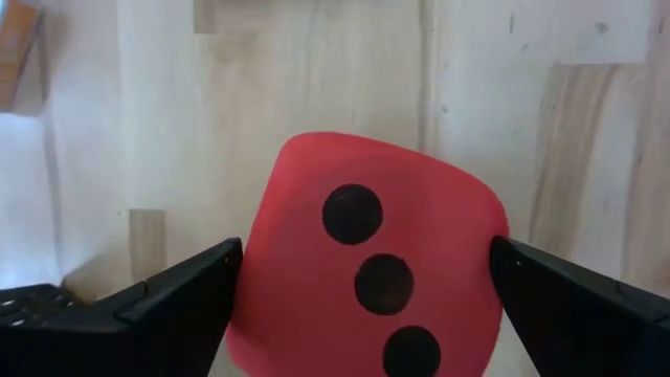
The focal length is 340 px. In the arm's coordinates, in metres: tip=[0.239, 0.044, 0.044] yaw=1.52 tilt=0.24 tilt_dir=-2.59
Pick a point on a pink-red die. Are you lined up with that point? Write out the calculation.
Pink-red die: pixel (366, 298)
Where the gripper would land: (369, 251)
Error right in the image: about 0.000 m
Error up in the image: about -0.011 m
Image right, in the arm's axes = (cos(yaw), sin(yaw)) = (cos(1.52), sin(1.52)) = (0.051, 0.999)
Image up, in the arm's axes = (-sin(yaw), cos(yaw)) = (-0.999, 0.051)
Move = error right * image right + error up * image up = 0.000 * (0.051, 0.999) + (-0.011) * (-0.999, 0.051) = (0.011, -0.001) m
Target = tip + move = (0.239, 0.044) + (0.011, -0.001) = (0.250, 0.043) m
Length of the move = sqrt(0.011^2 + (-0.001)^2) = 0.011 m
Lined up (within 0.02 m)? 0.011 < 0.02, so yes
